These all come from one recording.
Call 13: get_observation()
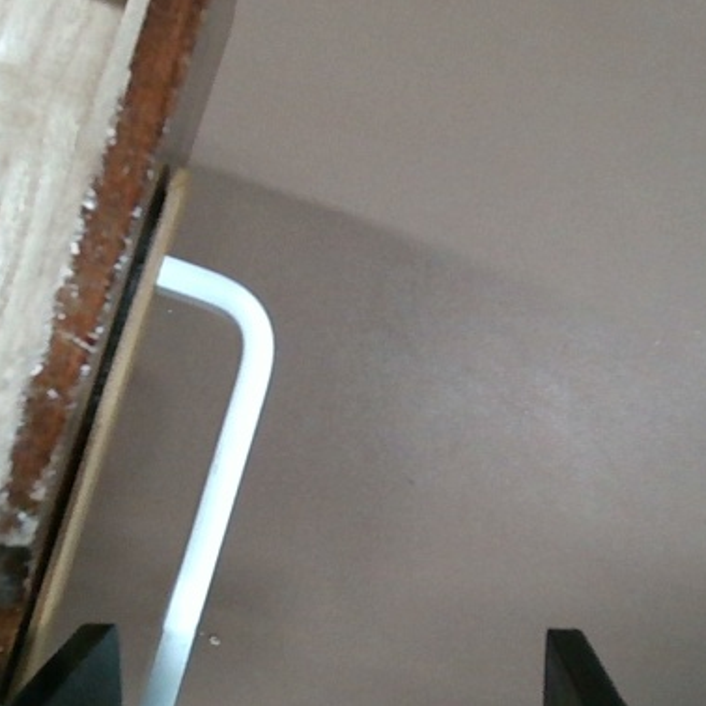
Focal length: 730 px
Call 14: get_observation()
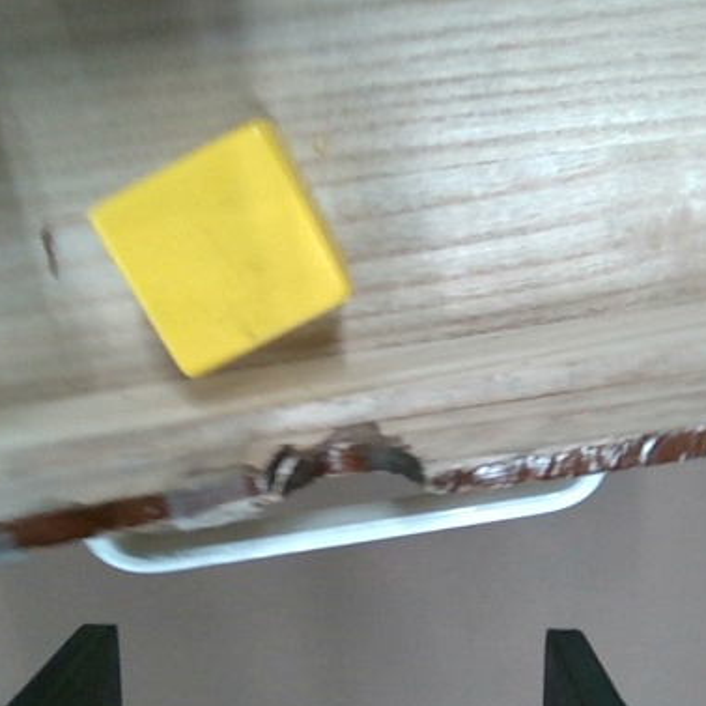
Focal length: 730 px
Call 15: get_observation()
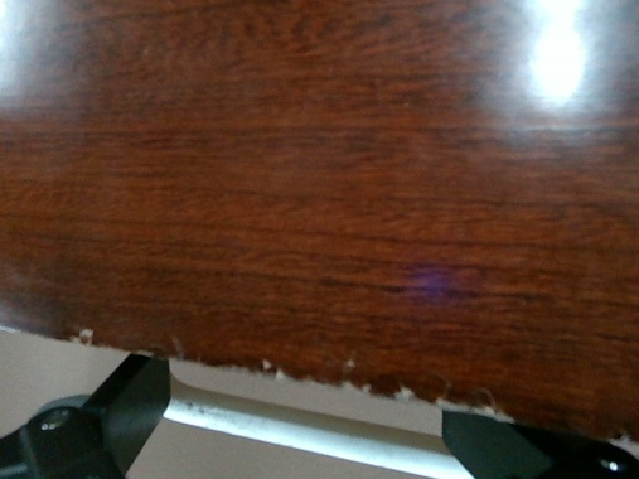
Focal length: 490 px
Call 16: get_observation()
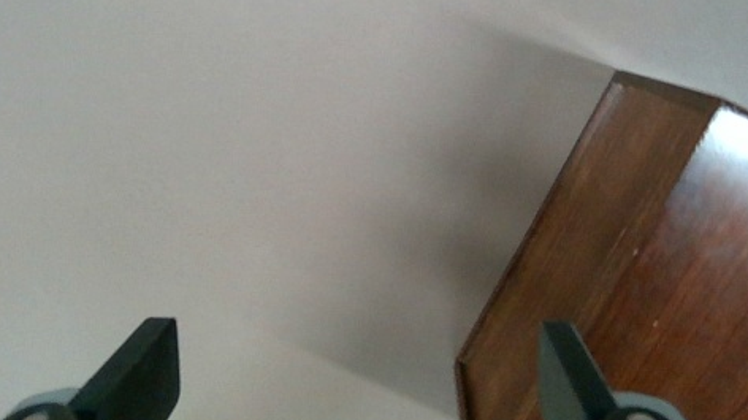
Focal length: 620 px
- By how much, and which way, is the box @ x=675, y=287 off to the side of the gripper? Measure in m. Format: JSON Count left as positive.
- {"left_m": -0.196}
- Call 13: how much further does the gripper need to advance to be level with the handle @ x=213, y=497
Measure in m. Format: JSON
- {"result_m": 0.138}
